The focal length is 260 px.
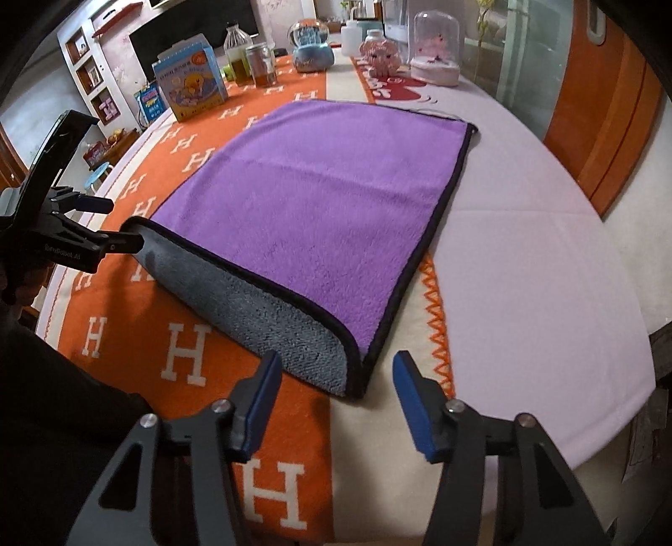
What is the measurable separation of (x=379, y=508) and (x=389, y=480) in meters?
0.019

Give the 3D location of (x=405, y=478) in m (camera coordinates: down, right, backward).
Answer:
(0.106, 0.039, -0.112)

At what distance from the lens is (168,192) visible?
0.872 feet

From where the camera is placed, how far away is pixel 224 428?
69 mm

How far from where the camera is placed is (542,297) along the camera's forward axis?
5.93 inches

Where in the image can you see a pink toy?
(380, 53)

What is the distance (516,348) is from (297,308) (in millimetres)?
145

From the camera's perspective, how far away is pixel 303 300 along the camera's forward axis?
143mm

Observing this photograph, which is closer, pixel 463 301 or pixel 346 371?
pixel 346 371

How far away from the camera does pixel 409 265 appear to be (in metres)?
0.167

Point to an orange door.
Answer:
[597,105]

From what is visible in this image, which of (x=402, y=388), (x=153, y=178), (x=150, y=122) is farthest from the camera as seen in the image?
(x=150, y=122)

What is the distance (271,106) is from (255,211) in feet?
0.927

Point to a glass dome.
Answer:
(435, 46)

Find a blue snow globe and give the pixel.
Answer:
[311, 46]

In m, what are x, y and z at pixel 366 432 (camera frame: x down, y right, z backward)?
(0.080, 0.017, -0.128)

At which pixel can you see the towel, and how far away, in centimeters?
(319, 202), 20.6 centimeters

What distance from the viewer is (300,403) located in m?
0.139

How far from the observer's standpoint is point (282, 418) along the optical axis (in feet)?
0.445

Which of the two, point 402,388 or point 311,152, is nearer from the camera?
point 402,388

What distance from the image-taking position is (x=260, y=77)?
403mm

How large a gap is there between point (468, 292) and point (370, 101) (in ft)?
1.087
